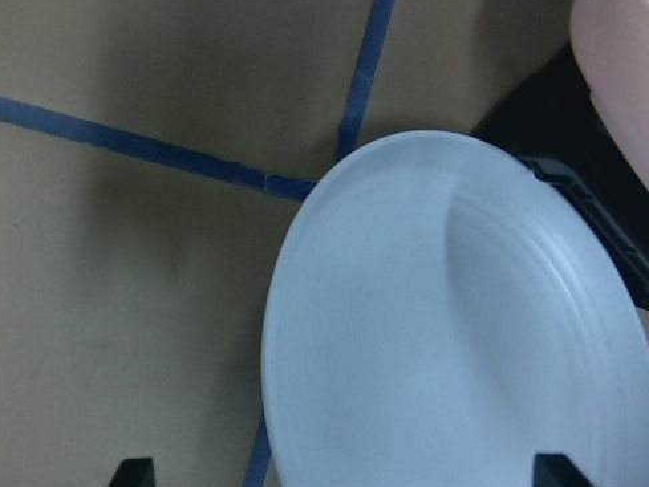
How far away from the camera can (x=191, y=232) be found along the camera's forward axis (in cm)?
27.3

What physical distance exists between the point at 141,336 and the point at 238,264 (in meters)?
0.05

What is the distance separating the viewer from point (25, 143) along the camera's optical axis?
9.89 inches

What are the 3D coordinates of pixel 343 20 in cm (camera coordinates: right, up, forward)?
(0.8, 10.1, 27.9)

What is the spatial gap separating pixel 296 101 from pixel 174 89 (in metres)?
0.05

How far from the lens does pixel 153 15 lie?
0.846 ft

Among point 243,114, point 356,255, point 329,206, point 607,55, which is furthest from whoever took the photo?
point 243,114

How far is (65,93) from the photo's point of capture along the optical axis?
0.25 metres

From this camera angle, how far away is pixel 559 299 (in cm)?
28.7

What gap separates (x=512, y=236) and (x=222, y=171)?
0.13 metres

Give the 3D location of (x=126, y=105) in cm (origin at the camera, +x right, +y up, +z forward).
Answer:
(-8.5, 5.9, 26.0)

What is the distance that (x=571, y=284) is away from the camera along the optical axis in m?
0.28

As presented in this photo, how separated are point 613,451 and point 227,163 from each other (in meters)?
0.21

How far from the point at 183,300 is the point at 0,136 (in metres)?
0.10

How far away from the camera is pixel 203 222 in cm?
27.4

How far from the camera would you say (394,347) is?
0.27 metres

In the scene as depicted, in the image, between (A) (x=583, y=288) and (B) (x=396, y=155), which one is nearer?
(B) (x=396, y=155)

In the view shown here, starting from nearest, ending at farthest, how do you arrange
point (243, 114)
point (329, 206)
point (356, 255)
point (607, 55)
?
point (607, 55) < point (329, 206) < point (356, 255) < point (243, 114)

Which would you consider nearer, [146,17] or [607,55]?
[607,55]

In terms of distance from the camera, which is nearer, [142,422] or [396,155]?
[396,155]

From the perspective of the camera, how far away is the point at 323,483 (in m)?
0.23

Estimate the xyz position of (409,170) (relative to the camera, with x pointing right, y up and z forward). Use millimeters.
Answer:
(34, 30, 252)

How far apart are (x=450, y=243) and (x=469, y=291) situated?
0.02 m
